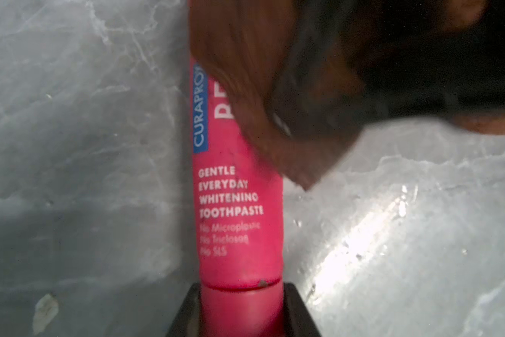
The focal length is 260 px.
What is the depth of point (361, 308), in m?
0.101
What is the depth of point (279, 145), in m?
0.085
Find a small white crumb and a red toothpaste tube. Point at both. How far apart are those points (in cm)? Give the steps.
Small white crumb: at (47, 306), depth ~ 9.7 cm
Red toothpaste tube: at (238, 184), depth ~ 8.4 cm
Difference in the image plane ~ 8.5 cm
Depth difference = 9.7 - 8.4 = 1.3 cm
Distance = sqrt(difference in the image plane**2 + depth difference**2) = sqrt(8.5**2 + 1.3**2) = 8.6 cm
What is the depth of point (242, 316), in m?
0.078
